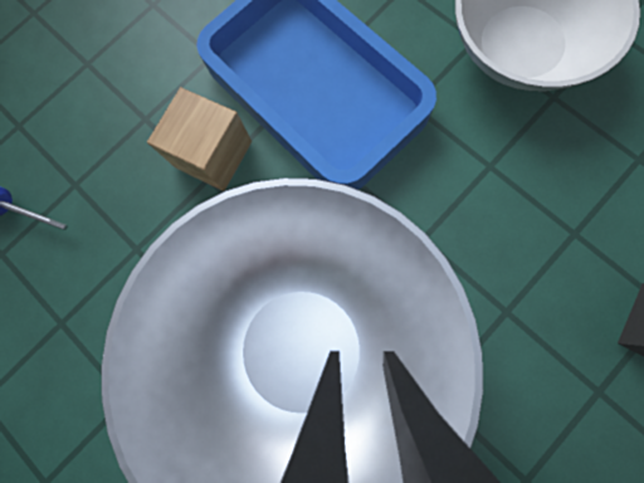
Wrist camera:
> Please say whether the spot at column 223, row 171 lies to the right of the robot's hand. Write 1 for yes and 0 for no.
0
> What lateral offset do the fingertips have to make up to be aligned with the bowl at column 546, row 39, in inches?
Right 4.8 in
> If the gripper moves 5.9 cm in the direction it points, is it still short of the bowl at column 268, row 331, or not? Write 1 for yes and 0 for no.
1
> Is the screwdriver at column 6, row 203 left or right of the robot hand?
Left
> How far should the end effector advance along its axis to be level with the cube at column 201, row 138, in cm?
About 10.2 cm
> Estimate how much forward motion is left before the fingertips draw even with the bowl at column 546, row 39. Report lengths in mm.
About 158 mm
